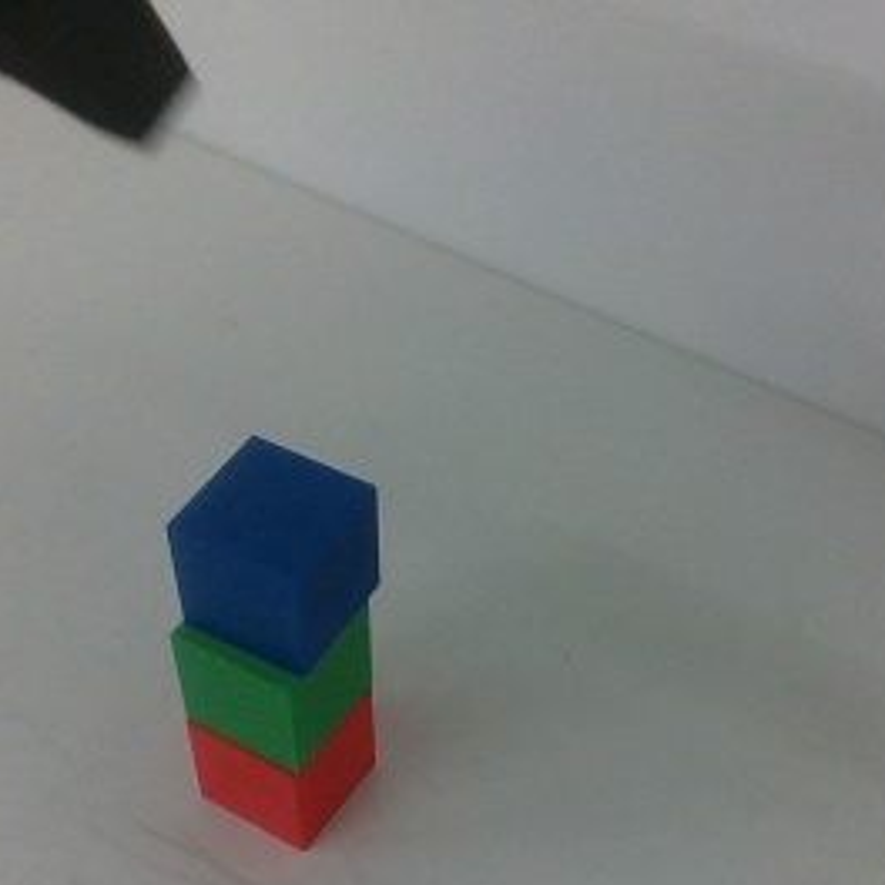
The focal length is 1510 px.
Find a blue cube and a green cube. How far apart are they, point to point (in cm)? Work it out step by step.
Blue cube: at (273, 534), depth ~ 47.6 cm
Green cube: at (263, 705), depth ~ 52.2 cm
Gap in the image plane ~ 5.8 cm
Depth gap = 52.2 - 47.6 = 4.6 cm
Total distance = sqrt(gap in the image plane**2 + depth gap**2) = sqrt(5.8**2 + 4.6**2) = 7.4 cm
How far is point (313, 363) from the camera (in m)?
0.76
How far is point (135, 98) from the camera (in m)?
0.31
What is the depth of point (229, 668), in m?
0.52
